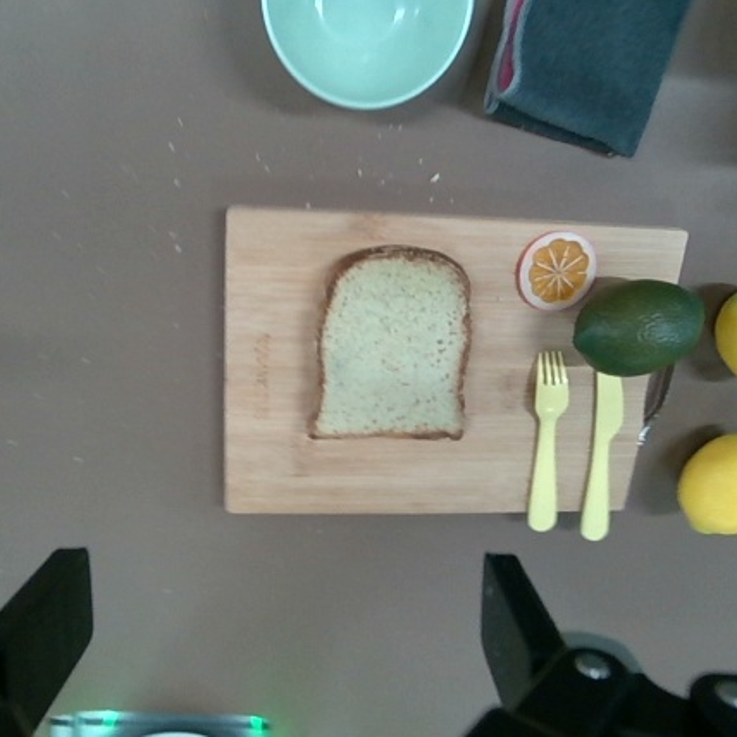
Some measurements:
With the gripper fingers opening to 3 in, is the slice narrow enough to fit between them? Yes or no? No.
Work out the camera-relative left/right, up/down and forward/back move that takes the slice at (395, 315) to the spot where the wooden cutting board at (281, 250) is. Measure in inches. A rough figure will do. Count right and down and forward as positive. [-3, -2, 0]
